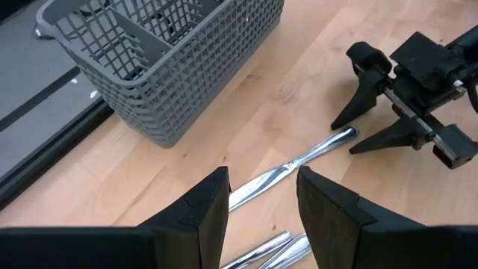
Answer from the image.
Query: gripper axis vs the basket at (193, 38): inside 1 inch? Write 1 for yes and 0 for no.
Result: 0
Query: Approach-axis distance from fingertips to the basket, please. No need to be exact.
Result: Estimated 6 inches.
